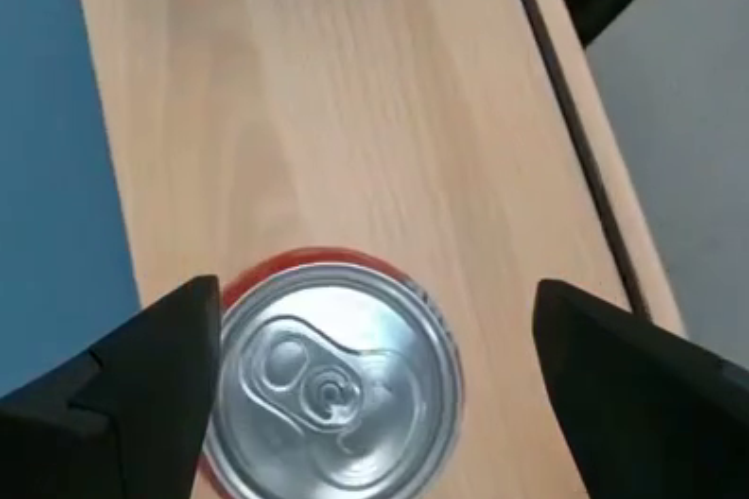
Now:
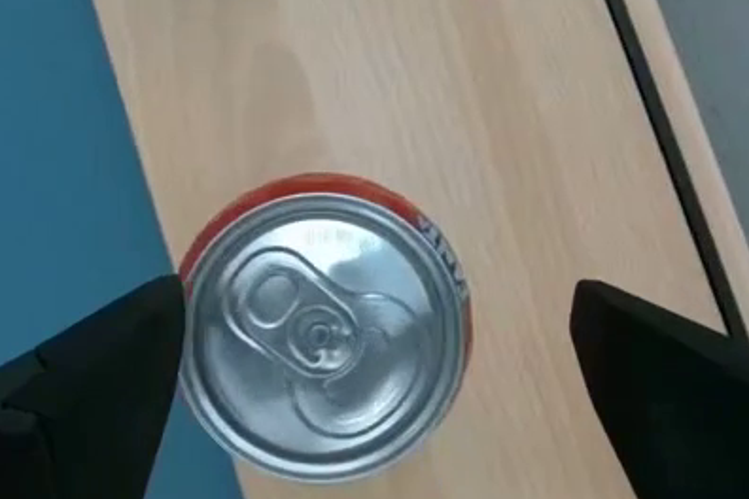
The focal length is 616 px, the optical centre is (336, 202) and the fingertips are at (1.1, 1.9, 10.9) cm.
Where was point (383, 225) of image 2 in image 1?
[378, 288]
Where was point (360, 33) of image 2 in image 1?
[339, 119]
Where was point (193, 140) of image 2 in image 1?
[179, 215]
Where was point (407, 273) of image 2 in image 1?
[404, 329]
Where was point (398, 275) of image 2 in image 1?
[396, 331]
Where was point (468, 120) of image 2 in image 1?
[434, 202]
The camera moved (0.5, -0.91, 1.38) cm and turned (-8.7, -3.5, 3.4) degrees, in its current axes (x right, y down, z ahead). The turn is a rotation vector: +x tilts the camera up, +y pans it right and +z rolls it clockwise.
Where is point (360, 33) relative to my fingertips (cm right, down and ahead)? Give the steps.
Match in image 1: (339, 119)
Lens distortion: small
Corrected for the turn = (339, 119) rotated by (8.7, 3.5, -3.4) degrees = (370, 20)
Parallax in y = 20 - 33 = -13 px
Pixels from centre = 20 - 202 = -182 px
Depth = (focal length * move down - pixels from centre * move ahead) / parallax = (616 * (-0.91) - (-182) * 1.38) / (-13) = (-560.56 - (-251.16)) / (-13) = -309.4 / (-13) = 23.8 cm
Right of the camera = (x - centre x) * depth / focal length = (360 - 336) * 23.8 / 616 = 0.9 cm
Down from the camera = (y - centre y) * depth / focal length = (33 - 202) * 23.8 / 616 = -6.5 cm
From the fingertips = (right, down, depth) - fingertips = (0.9, -6.5, 23.8) - (1.1, 1.9, 10.9) = (-0.2, -8.4, 12.9) cm
Would the fingertips close on that exact spot? no
